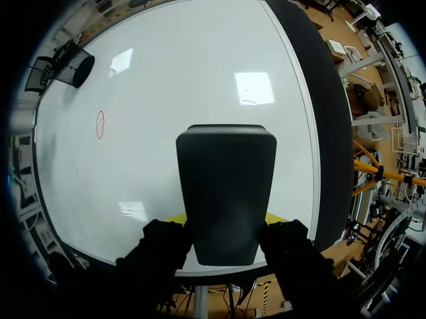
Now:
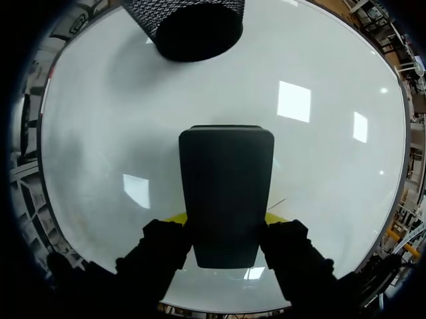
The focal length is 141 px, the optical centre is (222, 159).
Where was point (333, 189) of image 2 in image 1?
[128, 100]
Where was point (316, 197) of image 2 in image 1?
[117, 109]
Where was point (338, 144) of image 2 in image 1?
[125, 77]
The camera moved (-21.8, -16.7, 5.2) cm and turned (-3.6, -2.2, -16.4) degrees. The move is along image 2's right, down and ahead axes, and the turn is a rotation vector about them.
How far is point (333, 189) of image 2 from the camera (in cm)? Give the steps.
In image 1: (128, 100)
Lens distortion: too large to triangulate
Depth ≈ 10.9 cm
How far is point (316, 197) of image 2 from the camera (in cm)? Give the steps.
In image 1: (117, 109)
Lens distortion: too large to triangulate
Depth ≈ 11.0 cm
